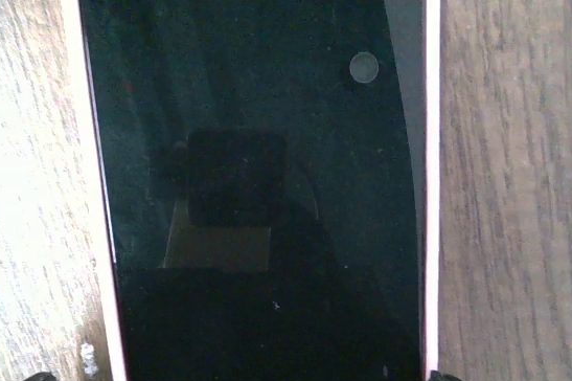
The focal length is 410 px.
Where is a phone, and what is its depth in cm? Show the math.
Pixel: (261, 135)
Edges: (97, 251), (437, 251)
Size in the image = 437 - 97 = 340 px
True size ~ 7.9 cm
Depth = focal length * true size / size in the image = 410 * 7.9 / 340 = 9.5 cm
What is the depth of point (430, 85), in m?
0.090
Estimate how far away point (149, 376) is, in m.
0.098
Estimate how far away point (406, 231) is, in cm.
9.4
